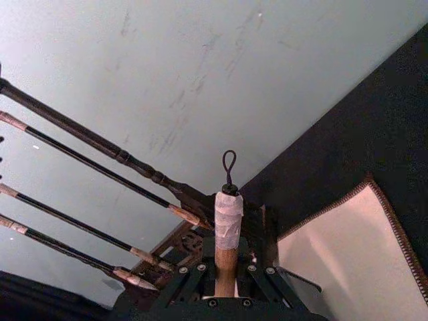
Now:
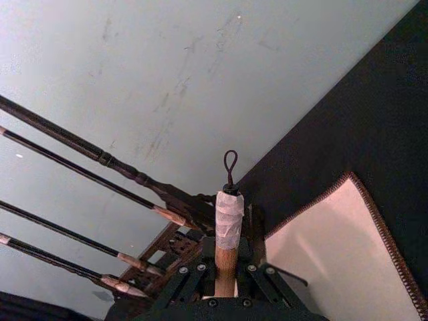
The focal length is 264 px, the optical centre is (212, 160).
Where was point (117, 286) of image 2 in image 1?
[128, 279]
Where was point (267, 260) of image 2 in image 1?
[280, 263]
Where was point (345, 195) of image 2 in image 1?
[363, 202]
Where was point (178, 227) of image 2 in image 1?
[192, 225]
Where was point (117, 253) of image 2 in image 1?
[130, 247]
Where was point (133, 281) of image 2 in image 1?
[143, 274]
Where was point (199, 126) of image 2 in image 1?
[214, 123]
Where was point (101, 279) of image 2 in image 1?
[113, 271]
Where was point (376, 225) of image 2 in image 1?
[395, 233]
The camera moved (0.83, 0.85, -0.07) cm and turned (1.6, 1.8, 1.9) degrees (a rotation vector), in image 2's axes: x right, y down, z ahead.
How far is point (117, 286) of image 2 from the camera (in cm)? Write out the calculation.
Same point in image 1: (128, 279)
Lens distortion: small
Corrected for the turn = (128, 279) rotated by (-1.6, -1.8, -1.9) degrees = (122, 292)
Shift in y = 292 - 286 = 6 px, too small to triangulate
Estimated depth ≈ 39.8 cm
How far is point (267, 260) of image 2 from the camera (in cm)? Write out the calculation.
Same point in image 1: (280, 263)
Lens distortion: small
Corrected for the turn = (280, 263) rotated by (-1.6, -1.8, -1.9) degrees = (275, 269)
Shift in y = 269 - 260 = 9 px, too small to triangulate
Estimated depth ≈ 29.2 cm
